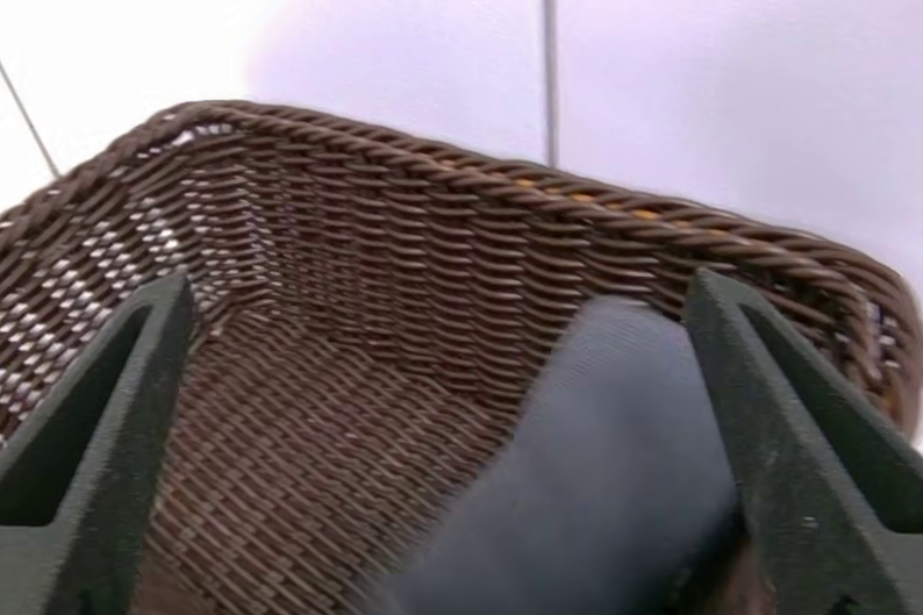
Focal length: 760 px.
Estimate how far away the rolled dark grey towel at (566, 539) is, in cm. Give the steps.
Real size ~ 6.0 cm
Edge pixels: (479, 474), (657, 608)
Apparent size = sqrt((657 - 479)**2 + (608 - 474)**2) = 223 px
Depth = focal length * real size / apparent size = 760 * 6.0 / 223 = 20.4 cm
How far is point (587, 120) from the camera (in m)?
0.228
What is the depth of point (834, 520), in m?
0.074
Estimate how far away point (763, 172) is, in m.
0.203
